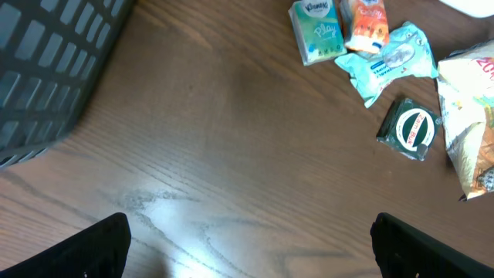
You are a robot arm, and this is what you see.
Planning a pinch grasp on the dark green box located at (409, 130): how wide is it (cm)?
I'd say 6.7 cm.

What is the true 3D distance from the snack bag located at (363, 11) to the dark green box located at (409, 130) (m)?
They're about 0.160 m apart.

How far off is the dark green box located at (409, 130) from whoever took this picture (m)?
0.324 m or so.

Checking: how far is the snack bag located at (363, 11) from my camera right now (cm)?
Close to 29.0 cm.

